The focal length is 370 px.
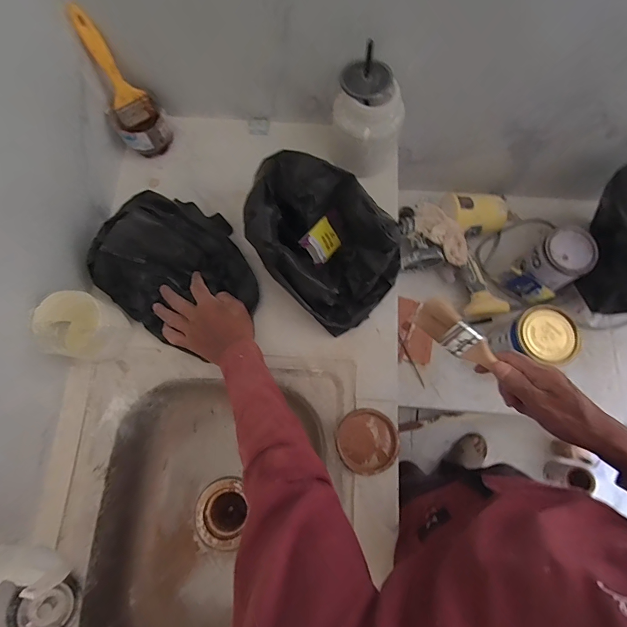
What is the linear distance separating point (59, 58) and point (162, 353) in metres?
0.450

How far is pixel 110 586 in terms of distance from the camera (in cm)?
56.3

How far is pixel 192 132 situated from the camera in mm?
679

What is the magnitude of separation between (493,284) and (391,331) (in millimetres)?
345

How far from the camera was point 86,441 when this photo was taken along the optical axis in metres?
0.542

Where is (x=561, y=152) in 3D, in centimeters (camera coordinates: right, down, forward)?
(49.9, -32.4, 73.9)

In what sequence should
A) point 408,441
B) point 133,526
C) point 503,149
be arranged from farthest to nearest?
point 408,441, point 503,149, point 133,526

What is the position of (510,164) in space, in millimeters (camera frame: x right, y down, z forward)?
(431, -327, 805)

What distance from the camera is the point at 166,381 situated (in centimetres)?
58.1

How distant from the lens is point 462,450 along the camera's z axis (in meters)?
1.339

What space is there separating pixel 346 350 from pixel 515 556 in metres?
0.341

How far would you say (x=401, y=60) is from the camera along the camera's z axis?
775 mm

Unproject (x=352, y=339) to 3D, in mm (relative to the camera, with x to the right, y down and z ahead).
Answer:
(61, 42, 577)

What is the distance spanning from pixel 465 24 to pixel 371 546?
0.850 metres

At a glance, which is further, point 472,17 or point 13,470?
point 472,17

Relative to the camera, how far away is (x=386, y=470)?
525 millimetres

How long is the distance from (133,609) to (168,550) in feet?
0.281

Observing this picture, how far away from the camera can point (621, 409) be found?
75.7 centimetres

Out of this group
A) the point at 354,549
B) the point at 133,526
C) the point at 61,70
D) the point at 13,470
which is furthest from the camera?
the point at 133,526

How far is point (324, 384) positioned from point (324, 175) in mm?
315

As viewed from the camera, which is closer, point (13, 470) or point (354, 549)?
point (354, 549)

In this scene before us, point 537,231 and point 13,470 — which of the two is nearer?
point 13,470

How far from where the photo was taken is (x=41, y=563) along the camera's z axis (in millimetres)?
404
